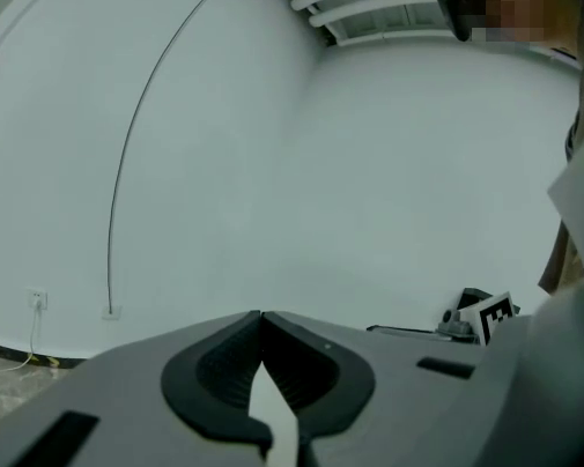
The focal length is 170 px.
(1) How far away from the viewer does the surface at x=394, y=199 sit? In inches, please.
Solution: 26.2 in.
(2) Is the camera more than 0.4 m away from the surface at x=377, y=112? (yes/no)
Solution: Yes.
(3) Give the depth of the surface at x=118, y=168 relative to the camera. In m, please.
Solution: 0.424 m.
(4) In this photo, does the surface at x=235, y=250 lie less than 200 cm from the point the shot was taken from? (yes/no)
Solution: Yes.
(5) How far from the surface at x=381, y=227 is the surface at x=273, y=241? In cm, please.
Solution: 51.3 cm.
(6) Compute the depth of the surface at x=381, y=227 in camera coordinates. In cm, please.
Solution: 66.9 cm.
